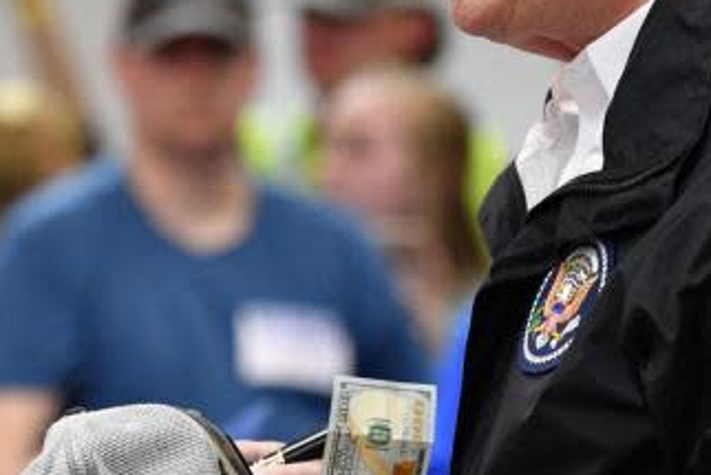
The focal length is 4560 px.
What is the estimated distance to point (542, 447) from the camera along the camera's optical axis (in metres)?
3.31

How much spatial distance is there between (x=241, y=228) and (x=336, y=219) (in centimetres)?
16

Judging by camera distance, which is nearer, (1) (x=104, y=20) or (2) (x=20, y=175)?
(2) (x=20, y=175)

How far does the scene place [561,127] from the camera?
143 inches

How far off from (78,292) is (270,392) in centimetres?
34

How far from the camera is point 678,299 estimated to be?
3150 millimetres

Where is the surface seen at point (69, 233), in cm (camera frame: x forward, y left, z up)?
(730, 46, 1)

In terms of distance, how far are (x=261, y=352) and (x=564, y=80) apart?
12.0ft

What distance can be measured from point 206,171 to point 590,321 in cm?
430

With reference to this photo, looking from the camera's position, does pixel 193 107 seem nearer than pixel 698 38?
No

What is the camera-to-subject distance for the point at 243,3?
801cm

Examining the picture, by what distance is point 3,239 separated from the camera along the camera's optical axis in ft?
24.0

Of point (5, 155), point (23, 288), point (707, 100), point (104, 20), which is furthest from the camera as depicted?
point (104, 20)

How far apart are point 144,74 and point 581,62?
428cm

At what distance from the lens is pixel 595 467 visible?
3.27 m

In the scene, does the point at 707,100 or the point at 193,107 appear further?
the point at 193,107

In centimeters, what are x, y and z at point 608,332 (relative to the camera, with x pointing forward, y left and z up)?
(326, -18, -7)

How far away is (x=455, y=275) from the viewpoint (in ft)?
27.4

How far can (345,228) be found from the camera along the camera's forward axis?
756 centimetres

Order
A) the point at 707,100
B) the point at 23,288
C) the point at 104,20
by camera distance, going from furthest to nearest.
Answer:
1. the point at 104,20
2. the point at 23,288
3. the point at 707,100

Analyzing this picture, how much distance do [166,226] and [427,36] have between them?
7.59 feet

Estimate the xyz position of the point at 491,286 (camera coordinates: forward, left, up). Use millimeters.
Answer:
(3501, -104, -37)

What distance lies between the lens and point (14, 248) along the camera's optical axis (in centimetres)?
722
